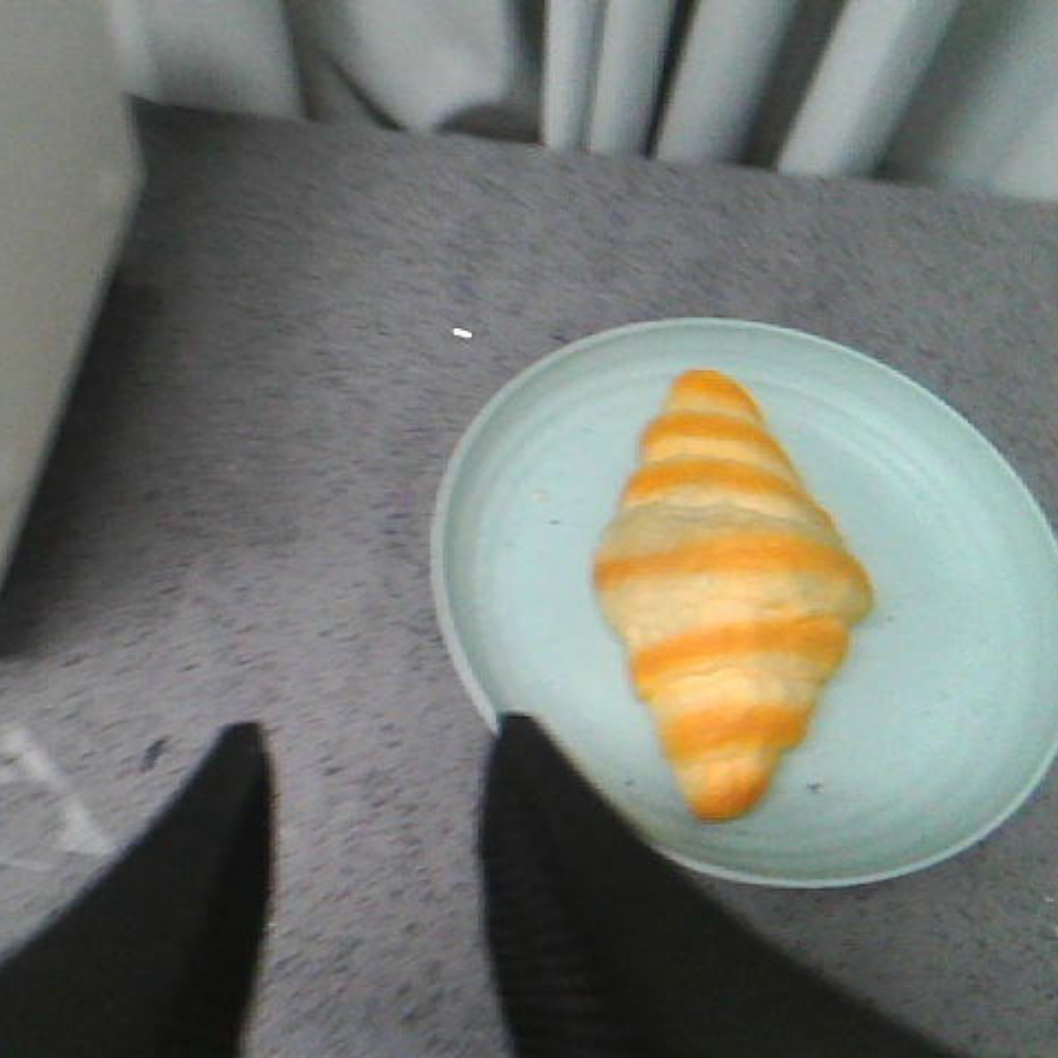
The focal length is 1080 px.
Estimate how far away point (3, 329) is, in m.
0.316
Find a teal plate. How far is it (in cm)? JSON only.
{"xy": [940, 726], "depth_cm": 34.4}
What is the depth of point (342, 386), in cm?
42.6
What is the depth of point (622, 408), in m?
0.410
